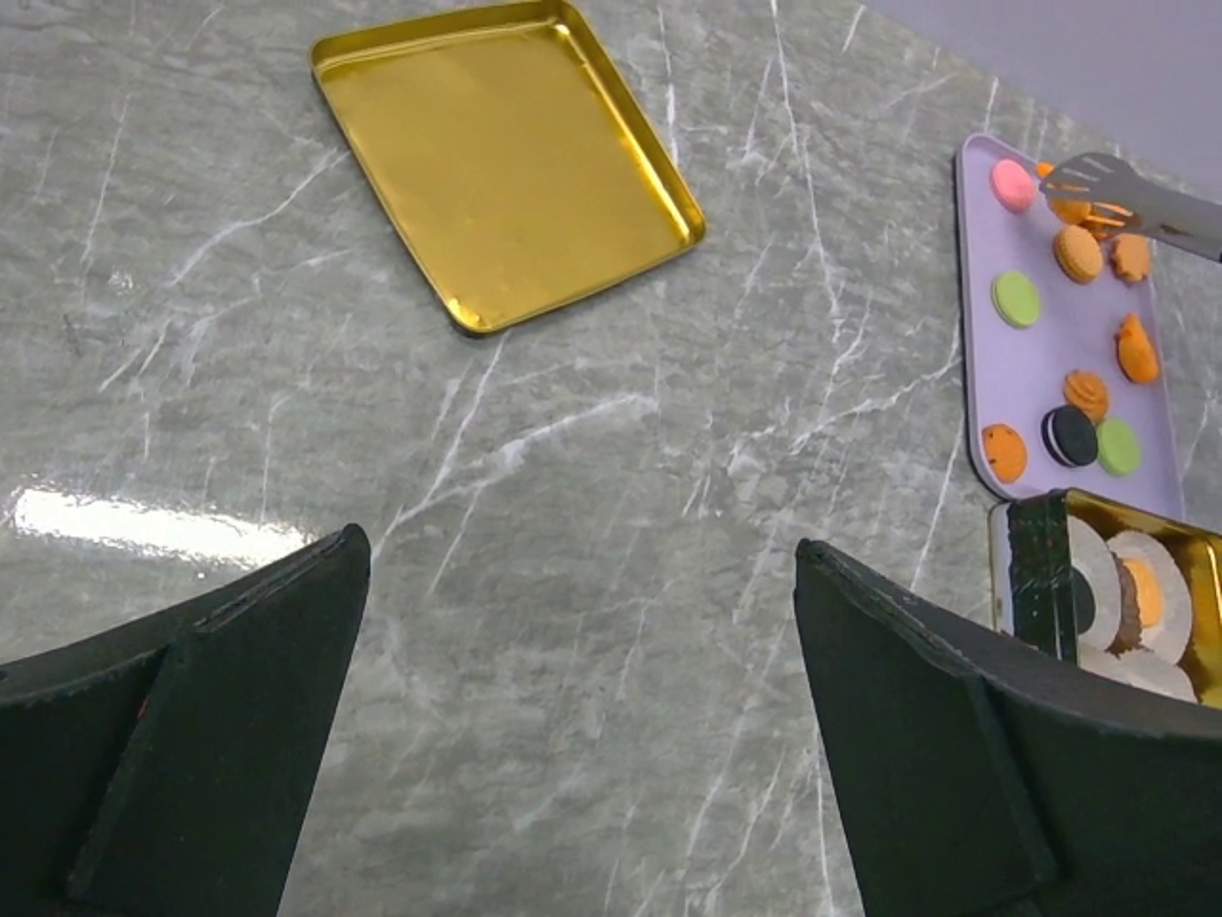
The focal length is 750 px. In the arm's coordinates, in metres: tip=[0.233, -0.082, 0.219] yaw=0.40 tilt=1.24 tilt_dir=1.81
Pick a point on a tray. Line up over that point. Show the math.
Tray: pixel (516, 163)
Spot straight below the gripper: (394, 635)
Gap right in the image ≈ 0.039 m
Gap up in the image ≈ 0.261 m
Image right, in the arm's axes = (cos(yaw), sin(yaw)) = (cos(0.40), sin(0.40)) = (0.921, 0.389)
Image up, in the arm's axes = (-sin(yaw), cos(yaw)) = (-0.389, 0.921)
Move = gap right × image right + gap up × image up = 0.039 × (0.921, 0.389) + 0.261 × (-0.389, 0.921) = (-0.066, 0.256) m
Goal = tip + move = (0.233, -0.082) + (-0.066, 0.256) = (0.167, 0.174) m
Length of the move = √((-0.066)² + 0.256²) = 0.264 m
Lined up to begin with (within 0.02 m)? 0.264 ≥ 0.02, so no
